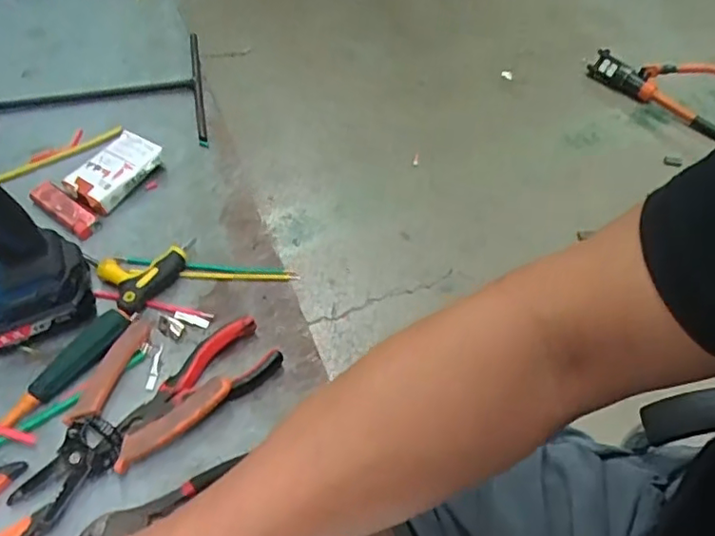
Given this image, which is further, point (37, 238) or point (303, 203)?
point (303, 203)

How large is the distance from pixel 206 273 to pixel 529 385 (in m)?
0.32

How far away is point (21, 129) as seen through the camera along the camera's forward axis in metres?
0.68

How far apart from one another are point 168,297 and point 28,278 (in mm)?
109

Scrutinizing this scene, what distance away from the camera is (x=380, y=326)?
123.7 cm

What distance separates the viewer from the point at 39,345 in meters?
0.47

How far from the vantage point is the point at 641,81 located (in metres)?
1.72

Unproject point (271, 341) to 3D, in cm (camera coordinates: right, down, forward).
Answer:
(-7.1, 6.1, 48.1)

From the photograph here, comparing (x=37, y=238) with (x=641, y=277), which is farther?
(x=37, y=238)

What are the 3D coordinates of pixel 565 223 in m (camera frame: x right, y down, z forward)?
(0.519, -0.111, 1.460)

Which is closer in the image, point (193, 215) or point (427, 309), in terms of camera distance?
point (193, 215)

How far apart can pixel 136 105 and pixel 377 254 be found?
724 millimetres

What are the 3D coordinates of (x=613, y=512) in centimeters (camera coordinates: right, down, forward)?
(20.4, 19.5, 46.6)

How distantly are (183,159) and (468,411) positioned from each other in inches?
17.39

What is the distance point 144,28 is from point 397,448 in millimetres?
696

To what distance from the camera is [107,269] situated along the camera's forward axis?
0.50m

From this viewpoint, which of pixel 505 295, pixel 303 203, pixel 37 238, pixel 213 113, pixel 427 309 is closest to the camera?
pixel 505 295

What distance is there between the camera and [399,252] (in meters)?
1.29

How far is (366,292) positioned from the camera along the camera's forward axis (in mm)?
1296

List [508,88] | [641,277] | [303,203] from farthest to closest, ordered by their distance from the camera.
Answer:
[508,88] → [303,203] → [641,277]

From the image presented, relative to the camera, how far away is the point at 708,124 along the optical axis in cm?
170.9

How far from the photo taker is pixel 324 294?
1.31 meters

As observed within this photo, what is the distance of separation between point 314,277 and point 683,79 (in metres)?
1.28
